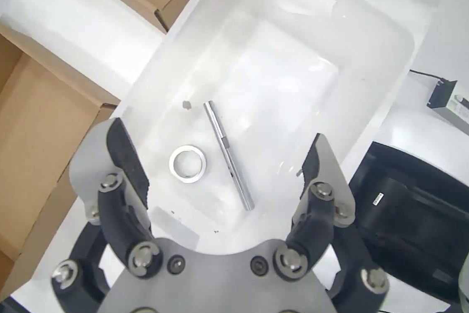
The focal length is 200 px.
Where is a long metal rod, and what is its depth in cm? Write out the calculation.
Position in the image: (242, 189)
Endpoints: (207, 101), (250, 210)
Size in the image = sqrt((250 - 207)**2 + (210 - 101)**2) = 117 px
Physical size ~ 15.9 cm
Distance = focal length * physical size / size in the image = 200 * 15.9 / 117 = 27.2 cm
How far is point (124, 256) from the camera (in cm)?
6.5
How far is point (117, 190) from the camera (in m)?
0.081
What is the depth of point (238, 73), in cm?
27.8
